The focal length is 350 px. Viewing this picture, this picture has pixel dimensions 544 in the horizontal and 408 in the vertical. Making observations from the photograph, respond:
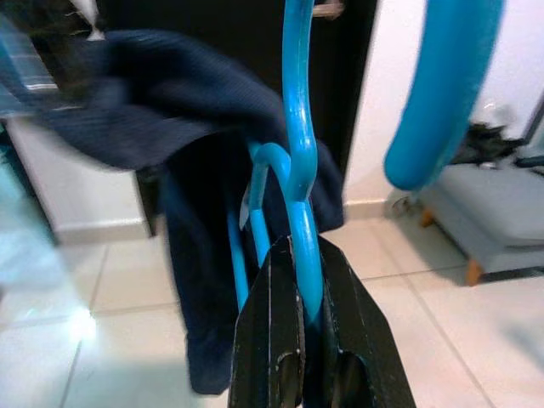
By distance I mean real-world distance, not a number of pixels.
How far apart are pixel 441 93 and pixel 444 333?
1145mm

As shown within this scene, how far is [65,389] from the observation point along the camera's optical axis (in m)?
0.896

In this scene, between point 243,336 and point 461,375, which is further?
point 461,375

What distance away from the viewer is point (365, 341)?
65 mm

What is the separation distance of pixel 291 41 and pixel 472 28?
0.038 metres

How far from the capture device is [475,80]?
7.0 centimetres

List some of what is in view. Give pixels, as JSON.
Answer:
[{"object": "navy garment", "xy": [170, 127]}]

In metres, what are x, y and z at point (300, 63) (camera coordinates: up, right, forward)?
(0.031, 0.007, 0.081)

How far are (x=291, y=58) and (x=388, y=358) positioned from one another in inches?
2.68

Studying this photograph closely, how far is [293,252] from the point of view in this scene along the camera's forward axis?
0.078 m

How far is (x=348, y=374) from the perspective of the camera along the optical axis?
0.063 metres

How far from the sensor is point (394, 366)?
0.063 metres

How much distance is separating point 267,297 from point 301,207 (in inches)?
0.87

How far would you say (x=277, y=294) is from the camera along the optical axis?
7.2cm

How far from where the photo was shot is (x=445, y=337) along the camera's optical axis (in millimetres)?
1005

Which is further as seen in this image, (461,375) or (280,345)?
(461,375)

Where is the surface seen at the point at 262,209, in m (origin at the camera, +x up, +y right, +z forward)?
(-0.006, -0.004, 0.148)
